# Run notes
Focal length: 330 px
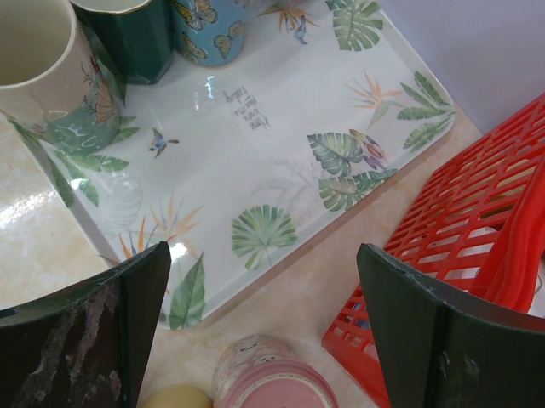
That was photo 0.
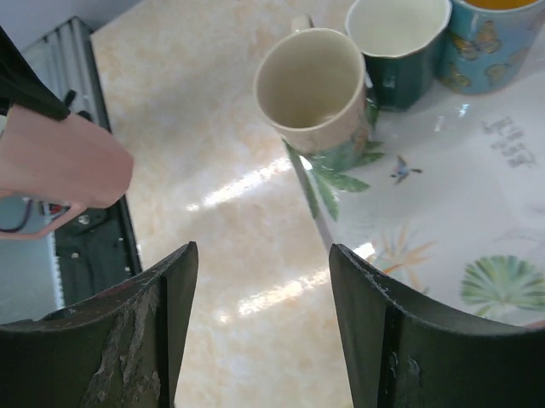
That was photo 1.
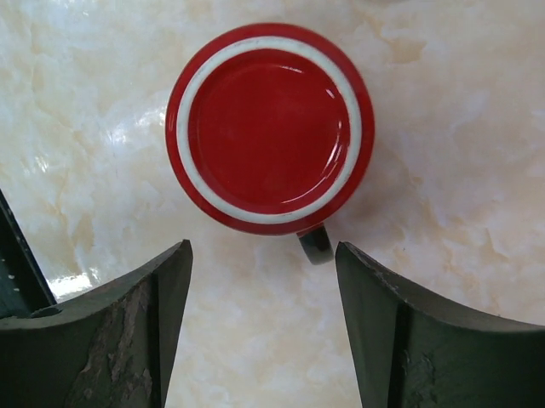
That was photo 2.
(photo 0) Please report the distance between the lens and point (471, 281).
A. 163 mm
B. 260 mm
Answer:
A
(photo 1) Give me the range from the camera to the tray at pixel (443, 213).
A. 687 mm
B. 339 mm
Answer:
B
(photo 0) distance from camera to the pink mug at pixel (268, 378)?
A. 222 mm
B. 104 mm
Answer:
A
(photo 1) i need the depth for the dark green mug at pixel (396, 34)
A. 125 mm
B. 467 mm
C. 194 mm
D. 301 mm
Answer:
D
